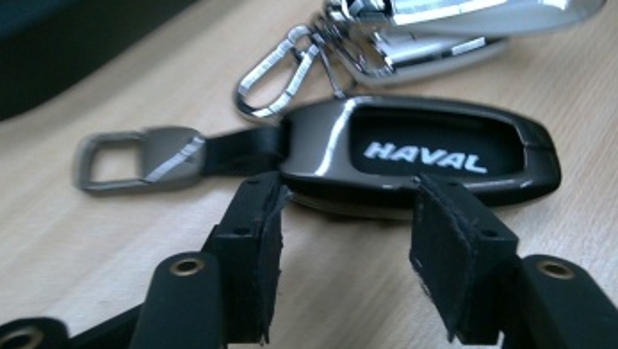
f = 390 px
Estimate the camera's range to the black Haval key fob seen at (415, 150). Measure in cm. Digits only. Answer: 10.4
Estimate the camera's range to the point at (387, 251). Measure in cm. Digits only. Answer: 12.0
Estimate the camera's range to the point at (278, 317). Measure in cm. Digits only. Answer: 11.0
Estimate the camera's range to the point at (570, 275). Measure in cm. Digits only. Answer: 6.3
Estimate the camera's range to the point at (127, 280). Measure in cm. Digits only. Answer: 11.5
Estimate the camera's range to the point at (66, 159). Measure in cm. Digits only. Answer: 13.4
